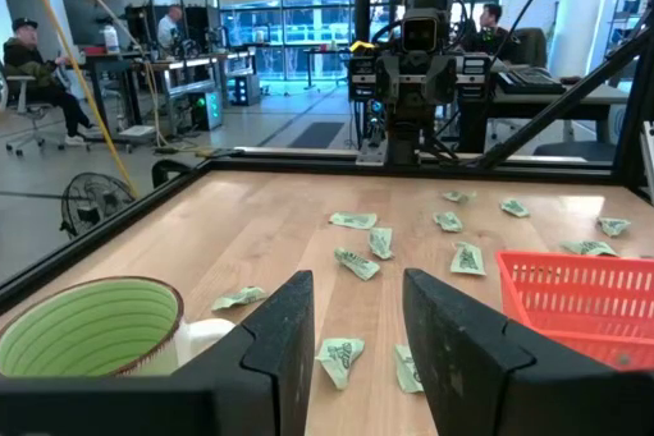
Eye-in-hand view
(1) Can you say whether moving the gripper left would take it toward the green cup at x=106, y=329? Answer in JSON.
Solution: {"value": true}
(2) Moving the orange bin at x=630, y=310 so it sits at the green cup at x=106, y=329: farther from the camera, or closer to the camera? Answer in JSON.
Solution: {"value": "closer"}
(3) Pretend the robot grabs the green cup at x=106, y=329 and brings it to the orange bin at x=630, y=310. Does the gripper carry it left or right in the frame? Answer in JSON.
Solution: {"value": "right"}
